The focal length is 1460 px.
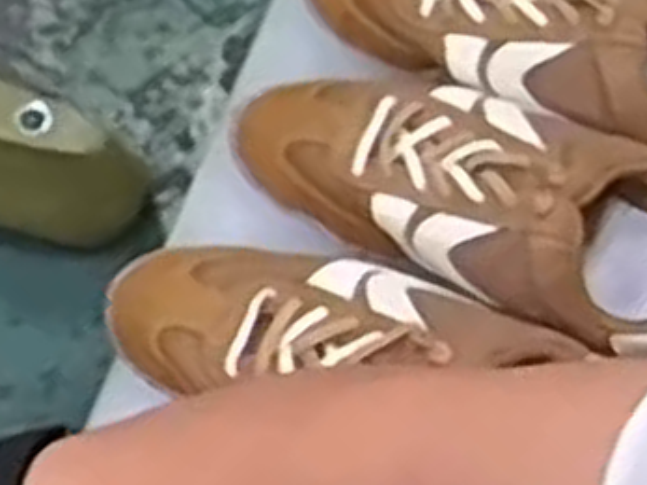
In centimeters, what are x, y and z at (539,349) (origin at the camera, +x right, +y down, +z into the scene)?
(8.8, 4.4, 59.2)

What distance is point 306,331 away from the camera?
0.614 metres

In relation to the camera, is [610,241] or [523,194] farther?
[610,241]

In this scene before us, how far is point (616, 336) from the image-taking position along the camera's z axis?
24.19 inches

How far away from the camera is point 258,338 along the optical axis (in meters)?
0.618

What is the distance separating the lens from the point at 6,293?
2.363ft

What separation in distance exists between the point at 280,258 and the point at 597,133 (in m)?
0.148

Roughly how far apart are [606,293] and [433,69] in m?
0.133

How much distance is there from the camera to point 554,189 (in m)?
0.611

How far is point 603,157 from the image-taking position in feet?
2.032

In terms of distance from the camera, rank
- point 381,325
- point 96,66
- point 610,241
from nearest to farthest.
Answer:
point 381,325, point 610,241, point 96,66

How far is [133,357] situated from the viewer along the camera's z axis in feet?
2.120

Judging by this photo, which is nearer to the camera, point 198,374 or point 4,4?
point 198,374

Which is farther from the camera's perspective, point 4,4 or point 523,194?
point 4,4

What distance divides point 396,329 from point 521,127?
0.114 metres

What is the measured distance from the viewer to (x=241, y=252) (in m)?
0.645

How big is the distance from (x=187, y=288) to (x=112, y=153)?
0.075 meters

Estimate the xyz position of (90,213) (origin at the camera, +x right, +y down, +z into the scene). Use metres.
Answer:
(-0.108, -0.014, 0.683)

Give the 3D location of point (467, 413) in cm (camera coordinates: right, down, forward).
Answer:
(3.7, 4.4, 37.4)

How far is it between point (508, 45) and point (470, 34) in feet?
0.059

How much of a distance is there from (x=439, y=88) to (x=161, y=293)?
156mm

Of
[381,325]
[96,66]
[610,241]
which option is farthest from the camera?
[96,66]

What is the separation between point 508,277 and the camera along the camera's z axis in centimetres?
61.7
